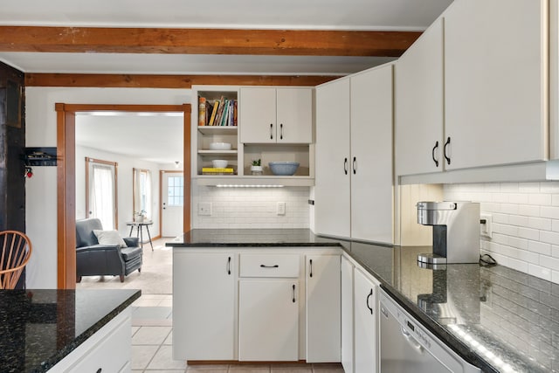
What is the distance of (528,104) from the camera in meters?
1.03

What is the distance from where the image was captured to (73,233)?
302 cm

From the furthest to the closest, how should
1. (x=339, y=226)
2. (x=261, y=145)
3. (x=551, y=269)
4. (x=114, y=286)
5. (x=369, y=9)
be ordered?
(x=114, y=286), (x=261, y=145), (x=339, y=226), (x=369, y=9), (x=551, y=269)

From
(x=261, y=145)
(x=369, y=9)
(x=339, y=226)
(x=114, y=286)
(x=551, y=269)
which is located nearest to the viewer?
(x=551, y=269)

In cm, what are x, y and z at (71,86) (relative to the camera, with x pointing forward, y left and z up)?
(295, 197, 94)

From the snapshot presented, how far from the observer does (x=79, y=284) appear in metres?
4.68

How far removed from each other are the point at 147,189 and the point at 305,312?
305 inches

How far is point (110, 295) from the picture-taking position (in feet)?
3.80

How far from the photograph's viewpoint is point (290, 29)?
86.5 inches

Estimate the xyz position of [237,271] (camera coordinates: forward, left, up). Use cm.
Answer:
(222, 30, -60)

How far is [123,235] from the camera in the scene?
7453 millimetres

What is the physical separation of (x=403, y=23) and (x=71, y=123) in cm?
303

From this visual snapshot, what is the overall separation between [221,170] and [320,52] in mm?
1218

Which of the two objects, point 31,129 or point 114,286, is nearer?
point 31,129

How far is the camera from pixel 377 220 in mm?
2209

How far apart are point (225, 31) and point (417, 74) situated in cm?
131

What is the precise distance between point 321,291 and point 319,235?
46 cm

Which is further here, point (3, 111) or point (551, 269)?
point (3, 111)

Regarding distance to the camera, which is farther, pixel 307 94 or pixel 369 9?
pixel 307 94

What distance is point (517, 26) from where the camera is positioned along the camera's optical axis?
3.54 ft

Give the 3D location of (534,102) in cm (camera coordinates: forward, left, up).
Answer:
(101, -83, 27)

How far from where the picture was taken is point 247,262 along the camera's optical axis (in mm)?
2215

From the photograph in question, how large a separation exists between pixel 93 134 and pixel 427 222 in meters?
5.06
